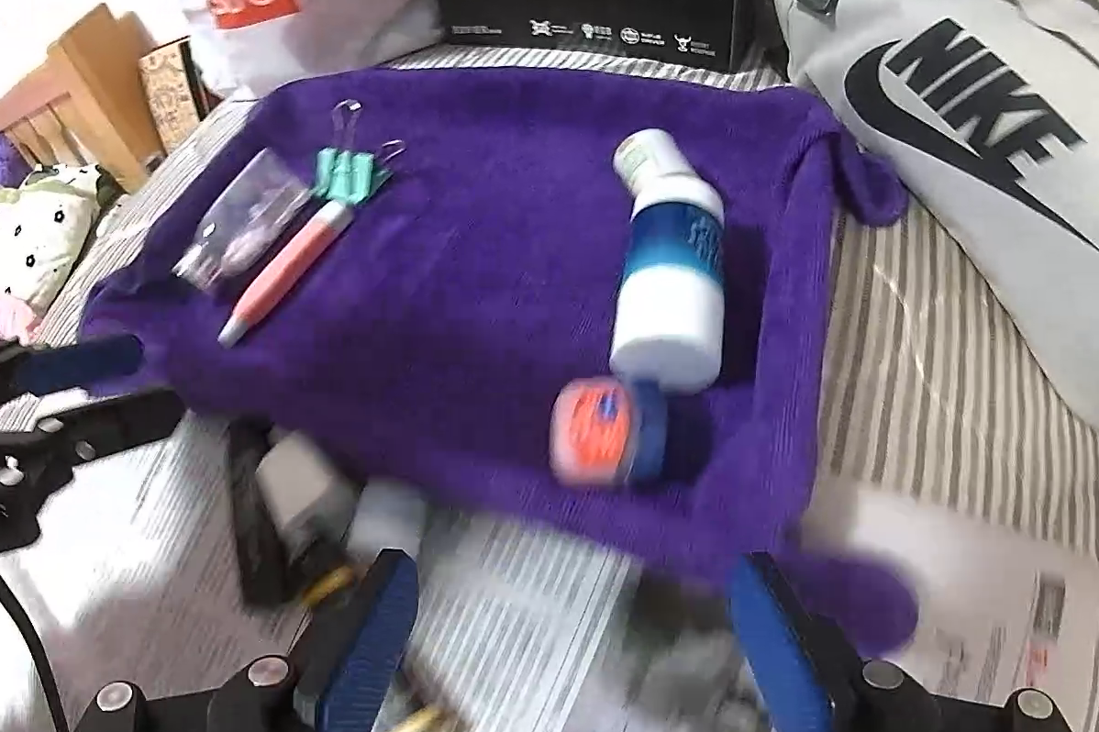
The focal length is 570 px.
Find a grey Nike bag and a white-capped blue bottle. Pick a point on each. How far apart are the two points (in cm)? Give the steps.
Grey Nike bag: at (973, 49), depth: about 14.9 cm
White-capped blue bottle: at (672, 305), depth: about 17.0 cm
Gap in the image plane: about 17.3 cm
Depth gap = 17.0 - 14.9 = 2.1 cm
Distance = sqrt(gap in the image plane^2 + depth gap^2) = sqrt(17.3^2 + 2.1^2) = 17.4 cm
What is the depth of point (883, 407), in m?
0.19
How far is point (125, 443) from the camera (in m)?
0.13
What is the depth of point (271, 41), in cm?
29.4
